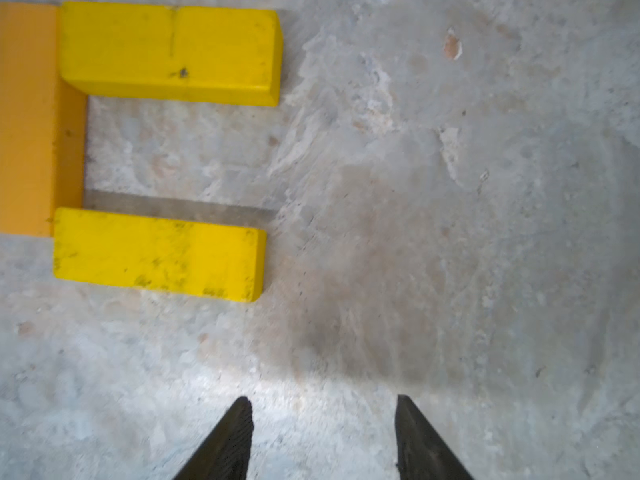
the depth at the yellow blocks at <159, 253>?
4.6 in

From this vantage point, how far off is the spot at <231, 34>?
4.5 in

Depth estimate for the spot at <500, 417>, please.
4.9 in

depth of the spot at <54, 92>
4.7 in

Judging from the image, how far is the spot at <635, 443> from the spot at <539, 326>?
2.7 in

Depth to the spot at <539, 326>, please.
4.8 in

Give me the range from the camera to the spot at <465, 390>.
4.9 in

